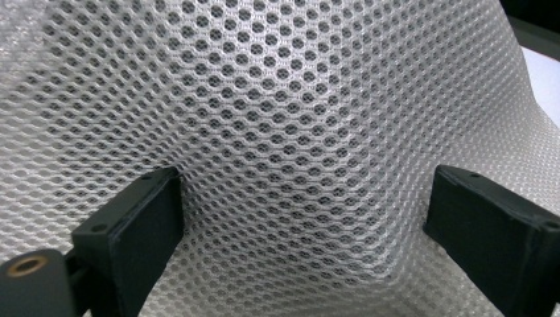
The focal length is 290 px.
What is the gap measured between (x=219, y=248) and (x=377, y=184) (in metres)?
0.055

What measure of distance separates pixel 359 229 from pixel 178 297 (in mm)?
68

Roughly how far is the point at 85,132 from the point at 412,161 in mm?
108

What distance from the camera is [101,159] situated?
95 mm

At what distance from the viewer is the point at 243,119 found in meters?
0.080

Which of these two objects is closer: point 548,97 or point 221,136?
point 221,136

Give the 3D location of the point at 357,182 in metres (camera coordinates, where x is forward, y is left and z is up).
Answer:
(0.084, -0.023, -0.007)

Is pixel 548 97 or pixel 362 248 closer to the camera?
pixel 362 248

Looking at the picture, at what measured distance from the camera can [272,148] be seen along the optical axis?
81 millimetres

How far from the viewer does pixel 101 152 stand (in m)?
0.095

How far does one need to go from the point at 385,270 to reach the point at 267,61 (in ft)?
0.232

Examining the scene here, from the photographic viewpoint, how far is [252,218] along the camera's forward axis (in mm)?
89

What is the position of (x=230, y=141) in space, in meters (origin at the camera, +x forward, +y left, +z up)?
(0.082, 0.014, 0.005)

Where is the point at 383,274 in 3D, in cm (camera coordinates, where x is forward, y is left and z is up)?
(8.8, -3.2, -3.6)

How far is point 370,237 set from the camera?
0.087 m

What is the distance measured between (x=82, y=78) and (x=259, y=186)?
0.205 feet

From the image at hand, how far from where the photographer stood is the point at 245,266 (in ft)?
0.314

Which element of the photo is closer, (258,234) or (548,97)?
(258,234)

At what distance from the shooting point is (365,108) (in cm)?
8.4

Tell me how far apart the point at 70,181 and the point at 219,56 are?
0.069 meters

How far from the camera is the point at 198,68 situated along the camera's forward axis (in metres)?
0.077
